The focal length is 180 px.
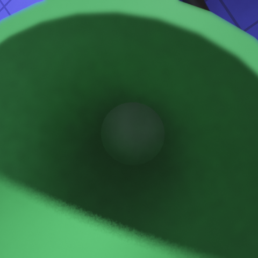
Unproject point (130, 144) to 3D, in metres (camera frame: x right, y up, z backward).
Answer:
(0.001, -0.012, -0.139)

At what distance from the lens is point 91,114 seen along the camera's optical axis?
0.11m

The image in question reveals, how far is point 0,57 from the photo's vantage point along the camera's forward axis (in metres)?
0.03

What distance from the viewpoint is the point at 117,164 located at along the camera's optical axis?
0.449 feet

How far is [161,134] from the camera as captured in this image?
136 millimetres

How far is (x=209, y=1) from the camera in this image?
126 millimetres

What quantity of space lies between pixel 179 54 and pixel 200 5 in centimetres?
10.9

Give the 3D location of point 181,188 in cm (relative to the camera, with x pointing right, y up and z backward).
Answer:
(2.4, -2.8, -8.3)

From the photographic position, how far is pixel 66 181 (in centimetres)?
8.5

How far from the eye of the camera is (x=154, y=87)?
0.230 ft

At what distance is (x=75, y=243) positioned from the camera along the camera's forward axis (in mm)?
66

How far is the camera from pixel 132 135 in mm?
138

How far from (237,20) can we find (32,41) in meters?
0.14

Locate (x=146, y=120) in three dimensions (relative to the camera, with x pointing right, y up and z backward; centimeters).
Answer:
(1.3, 0.6, -13.6)
